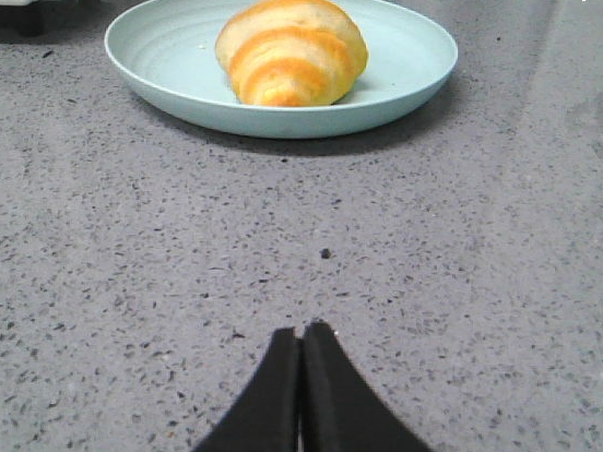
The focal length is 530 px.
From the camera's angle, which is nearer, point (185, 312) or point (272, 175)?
point (185, 312)

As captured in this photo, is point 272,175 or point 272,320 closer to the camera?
point 272,320

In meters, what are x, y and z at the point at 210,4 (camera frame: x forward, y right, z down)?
(0.391, -0.066, -0.161)

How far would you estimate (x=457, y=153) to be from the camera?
27.1 centimetres

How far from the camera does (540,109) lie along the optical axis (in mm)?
315

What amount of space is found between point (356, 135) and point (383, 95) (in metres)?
0.050

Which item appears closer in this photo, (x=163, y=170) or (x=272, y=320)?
(x=272, y=320)

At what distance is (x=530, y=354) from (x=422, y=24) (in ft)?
0.822

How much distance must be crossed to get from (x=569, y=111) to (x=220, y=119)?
20.6 centimetres

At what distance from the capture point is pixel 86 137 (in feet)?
0.873

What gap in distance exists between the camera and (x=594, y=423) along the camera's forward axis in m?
0.153

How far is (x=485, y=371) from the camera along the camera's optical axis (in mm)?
165

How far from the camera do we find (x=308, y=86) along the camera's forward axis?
0.868ft

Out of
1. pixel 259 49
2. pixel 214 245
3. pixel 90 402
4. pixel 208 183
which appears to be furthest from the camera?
pixel 259 49

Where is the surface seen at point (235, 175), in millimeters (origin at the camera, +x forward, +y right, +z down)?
(246, -30, -23)

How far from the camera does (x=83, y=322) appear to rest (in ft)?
0.570

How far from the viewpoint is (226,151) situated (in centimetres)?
26.3

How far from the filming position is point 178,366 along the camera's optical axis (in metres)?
0.162

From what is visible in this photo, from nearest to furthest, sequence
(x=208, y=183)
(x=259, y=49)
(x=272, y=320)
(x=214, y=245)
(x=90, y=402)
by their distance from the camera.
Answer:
(x=90, y=402), (x=272, y=320), (x=214, y=245), (x=208, y=183), (x=259, y=49)

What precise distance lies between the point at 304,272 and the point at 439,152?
0.115 meters

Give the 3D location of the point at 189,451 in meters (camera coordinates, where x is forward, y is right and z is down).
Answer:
(0.142, -0.029, 0.059)

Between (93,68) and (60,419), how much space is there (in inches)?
9.71

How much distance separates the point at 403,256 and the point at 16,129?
20.0 centimetres
